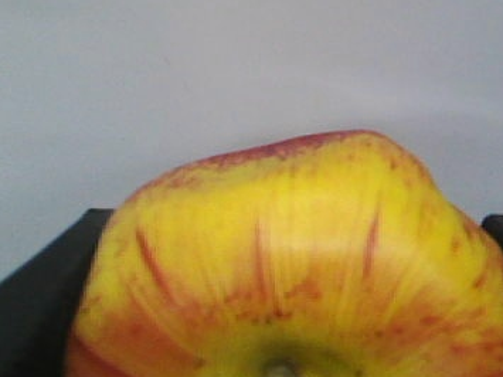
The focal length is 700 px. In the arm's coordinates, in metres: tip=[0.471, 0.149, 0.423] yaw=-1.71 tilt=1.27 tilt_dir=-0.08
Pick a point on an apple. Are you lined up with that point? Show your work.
Apple: pixel (292, 295)
Spot straight below the gripper: (306, 260)
Gap right in the picture ≈ 0.002 m
Gap up in the picture ≈ -0.024 m
Picture right, in the arm's axes = (cos(yaw), sin(yaw)) = (cos(-1.71), sin(-1.71)) = (-0.139, -0.990)
Picture up, in the arm's axes = (-sin(yaw), cos(yaw)) = (0.990, -0.139)
Move = gap right × picture right + gap up × picture up = 0.002 × (-0.139, -0.990) + (-0.024) × (0.990, -0.139) = (-0.024, 0.001) m
Goal = tip + move = (0.471, 0.149) + (-0.024, 0.001) = (0.447, 0.150) m
Length of the move = √((-0.024)² + 0.001²) = 0.024 m
Lined up (within 0.02 m)? 0.024 ≥ 0.02, so no
